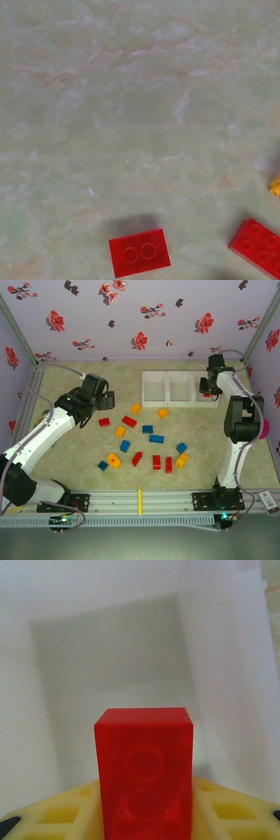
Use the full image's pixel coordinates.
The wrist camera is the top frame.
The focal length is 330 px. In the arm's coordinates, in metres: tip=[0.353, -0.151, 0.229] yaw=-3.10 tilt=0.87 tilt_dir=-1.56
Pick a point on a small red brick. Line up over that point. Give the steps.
Small red brick: pixel (139, 252)
Where the gripper would land: (132, 257)
Error right in the image ≈ 0.005 m
Error up in the image ≈ 0.005 m
Image right, in the arm's axes = (cos(yaw), sin(yaw)) = (cos(-3.10), sin(-3.10)) = (-0.999, -0.042)
Image up, in the arm's axes = (-sin(yaw), cos(yaw)) = (0.042, -0.999)
Move = error right × image right + error up × image up = 0.005 × (-0.999, -0.042) + 0.005 × (0.042, -0.999) = (-0.005, -0.005) m
Goal = tip + move = (0.353, -0.151) + (-0.005, -0.005) = (0.348, -0.156) m
Distance to move = √((-0.005)² + (-0.005)²) = 0.007 m
Lined up before the move (within 0.02 m)? 0.007 < 0.02, so yes
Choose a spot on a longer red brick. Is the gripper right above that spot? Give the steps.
Longer red brick: pixel (267, 253)
Where the gripper would land: (132, 257)
Error right in the image ≈ 0.114 m
Error up in the image ≈ 0.005 m
Image right, in the arm's axes = (cos(yaw), sin(yaw)) = (cos(-3.10), sin(-3.10)) = (-0.999, -0.042)
Image up, in the arm's axes = (-sin(yaw), cos(yaw)) = (0.042, -0.999)
Move = error right × image right + error up × image up = 0.114 × (-0.999, -0.042) + 0.005 × (0.042, -0.999) = (-0.114, -0.010) m
Goal = tip + move = (0.353, -0.151) + (-0.114, -0.010) = (0.239, -0.161) m
Distance to move = √((-0.114)² + (-0.010)²) = 0.114 m
Lined up (within 0.02 m)? 0.114 ≥ 0.02, so no
